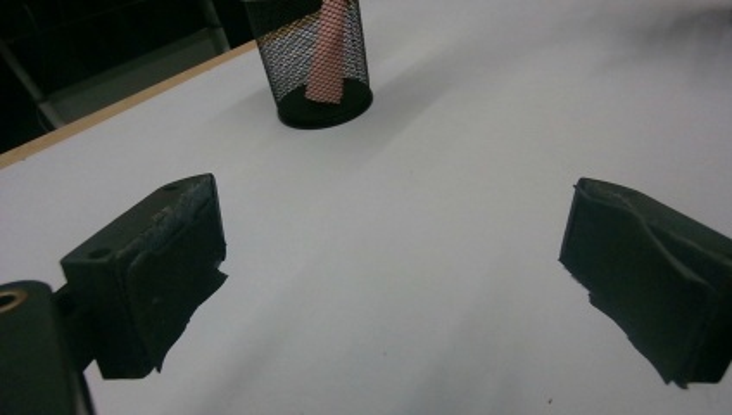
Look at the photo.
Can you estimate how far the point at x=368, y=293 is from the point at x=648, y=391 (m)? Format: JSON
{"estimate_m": 0.109}

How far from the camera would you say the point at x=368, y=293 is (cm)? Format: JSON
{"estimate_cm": 17.5}

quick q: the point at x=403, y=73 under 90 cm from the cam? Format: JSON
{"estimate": true}

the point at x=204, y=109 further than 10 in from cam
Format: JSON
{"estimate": true}

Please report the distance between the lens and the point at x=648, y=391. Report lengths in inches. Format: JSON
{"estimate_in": 5.0}

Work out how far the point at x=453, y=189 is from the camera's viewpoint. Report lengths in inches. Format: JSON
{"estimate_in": 8.7}

